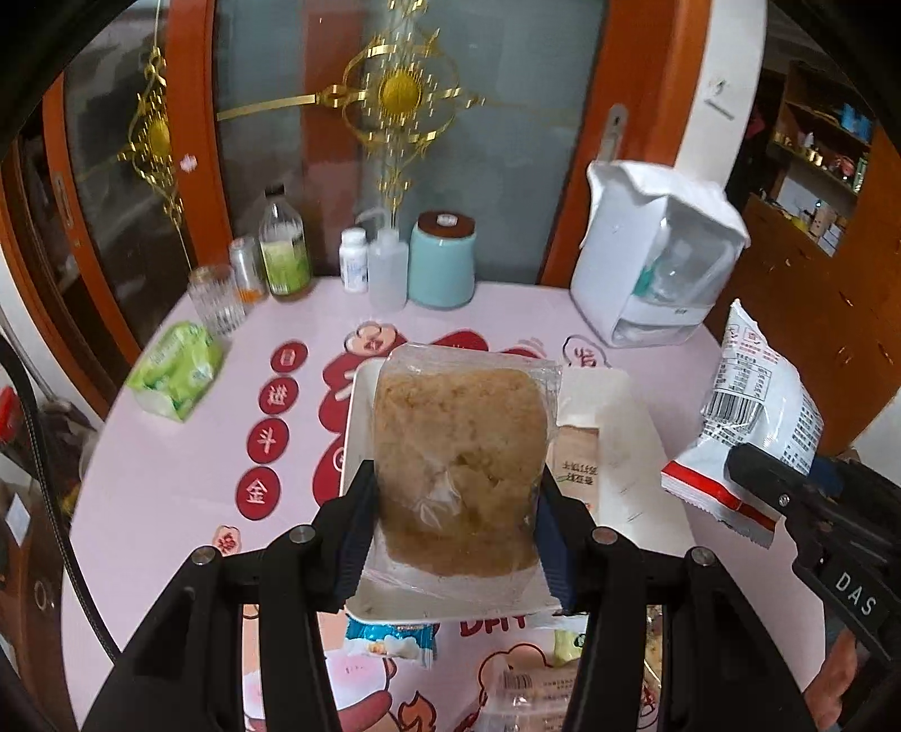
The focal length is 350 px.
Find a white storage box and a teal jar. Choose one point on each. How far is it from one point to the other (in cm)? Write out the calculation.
White storage box: at (659, 265), depth ≈ 43.8 cm
Teal jar: at (442, 259), depth ≈ 47.3 cm
Offset across the image ≈ 33.1 cm
Depth offset = 47.3 - 43.8 = 3.5 cm
Distance = sqrt(offset across the image^2 + depth offset^2) = sqrt(33.1^2 + 3.5^2) = 33.3 cm
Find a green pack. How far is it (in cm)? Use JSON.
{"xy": [178, 369], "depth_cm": 35.7}
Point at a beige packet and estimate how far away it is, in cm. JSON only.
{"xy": [575, 456], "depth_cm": 36.8}
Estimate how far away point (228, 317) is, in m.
0.46
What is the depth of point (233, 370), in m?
0.41
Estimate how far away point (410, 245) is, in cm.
48.5
